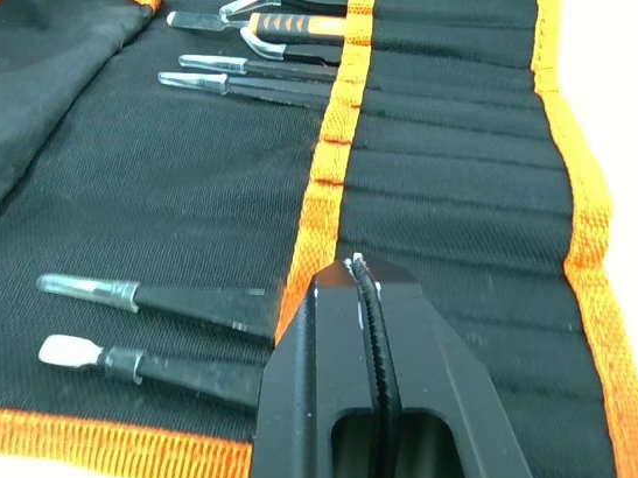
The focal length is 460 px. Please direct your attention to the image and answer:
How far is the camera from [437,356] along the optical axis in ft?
0.212

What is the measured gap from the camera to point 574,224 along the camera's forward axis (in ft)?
0.377

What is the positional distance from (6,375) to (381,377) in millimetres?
84

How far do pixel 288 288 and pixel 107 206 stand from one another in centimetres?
6.1

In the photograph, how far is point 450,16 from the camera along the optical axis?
174 millimetres

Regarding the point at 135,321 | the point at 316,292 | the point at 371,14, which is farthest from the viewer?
the point at 371,14

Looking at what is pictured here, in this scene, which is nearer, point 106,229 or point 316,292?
point 316,292

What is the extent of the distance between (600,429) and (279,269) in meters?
0.075

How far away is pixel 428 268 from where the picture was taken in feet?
0.372

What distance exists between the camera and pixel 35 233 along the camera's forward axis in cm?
12.0

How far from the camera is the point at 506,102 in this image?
0.151m

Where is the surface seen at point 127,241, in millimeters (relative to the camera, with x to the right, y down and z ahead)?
(-51, 1, 120)

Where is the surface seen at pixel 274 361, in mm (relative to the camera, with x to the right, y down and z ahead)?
(-7, 18, 67)

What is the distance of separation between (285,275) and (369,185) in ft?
0.113

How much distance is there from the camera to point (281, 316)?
0.336 feet

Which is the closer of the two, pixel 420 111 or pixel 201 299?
pixel 201 299

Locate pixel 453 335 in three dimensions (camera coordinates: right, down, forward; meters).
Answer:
(0.021, 0.015, 0.070)

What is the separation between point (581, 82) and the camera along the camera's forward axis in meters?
0.169

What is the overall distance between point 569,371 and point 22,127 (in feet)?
0.519

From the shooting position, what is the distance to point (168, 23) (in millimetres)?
185

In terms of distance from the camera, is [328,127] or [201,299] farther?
[328,127]

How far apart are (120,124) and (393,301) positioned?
11.5 centimetres

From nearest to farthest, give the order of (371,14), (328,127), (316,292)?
(316,292), (328,127), (371,14)
